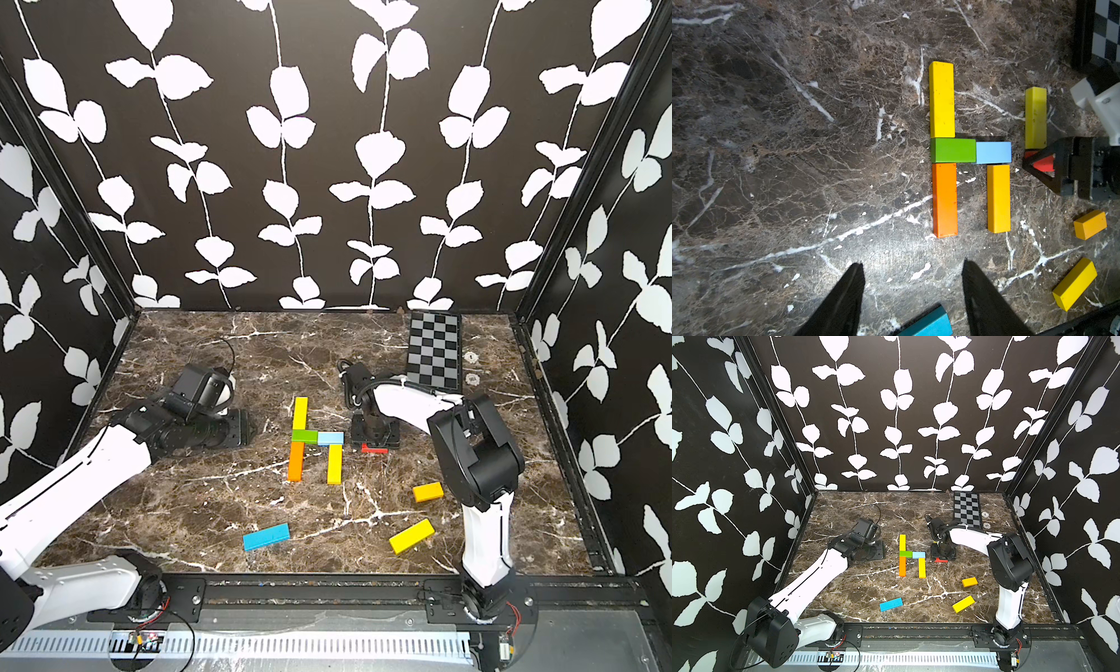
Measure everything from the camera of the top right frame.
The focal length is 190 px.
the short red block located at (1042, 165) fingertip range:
0.265 meters
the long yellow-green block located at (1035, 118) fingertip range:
0.298 meters
